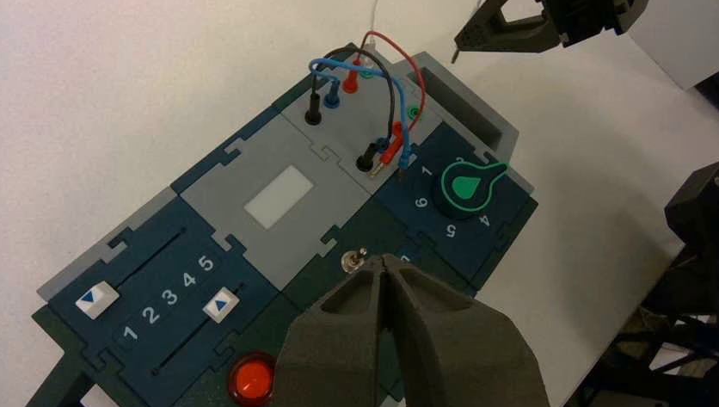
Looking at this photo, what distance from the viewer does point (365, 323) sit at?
8.2 cm

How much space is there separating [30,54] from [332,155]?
32.8 centimetres

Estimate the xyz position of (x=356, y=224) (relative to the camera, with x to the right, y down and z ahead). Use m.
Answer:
(-0.002, 0.016, 0.282)

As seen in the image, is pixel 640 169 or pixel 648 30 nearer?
pixel 640 169

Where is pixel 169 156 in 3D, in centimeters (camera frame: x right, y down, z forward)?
(-18.3, -4.6, 35.7)

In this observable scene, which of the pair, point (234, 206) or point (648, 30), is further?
point (648, 30)

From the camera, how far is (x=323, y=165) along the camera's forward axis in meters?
0.292

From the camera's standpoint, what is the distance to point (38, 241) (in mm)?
312

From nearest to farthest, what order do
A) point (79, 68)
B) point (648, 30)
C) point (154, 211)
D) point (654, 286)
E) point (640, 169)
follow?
point (154, 211)
point (79, 68)
point (654, 286)
point (640, 169)
point (648, 30)

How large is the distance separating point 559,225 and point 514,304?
11.0cm

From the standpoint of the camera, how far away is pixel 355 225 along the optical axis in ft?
0.923

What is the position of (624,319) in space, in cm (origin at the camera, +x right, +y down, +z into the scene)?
(28.4, 12.5, 39.5)

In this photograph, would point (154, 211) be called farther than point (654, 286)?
No

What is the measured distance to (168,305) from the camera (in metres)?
0.238

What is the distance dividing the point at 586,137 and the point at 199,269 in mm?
467

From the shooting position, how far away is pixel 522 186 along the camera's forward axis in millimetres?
323

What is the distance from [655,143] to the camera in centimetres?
48.7

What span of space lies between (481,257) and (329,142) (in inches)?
5.92

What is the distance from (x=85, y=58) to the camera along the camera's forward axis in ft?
1.224

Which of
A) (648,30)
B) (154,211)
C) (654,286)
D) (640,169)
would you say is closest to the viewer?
(154,211)

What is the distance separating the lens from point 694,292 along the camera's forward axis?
0.325 m

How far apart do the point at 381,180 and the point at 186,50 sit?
0.270m

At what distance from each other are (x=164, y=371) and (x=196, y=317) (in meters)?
0.035
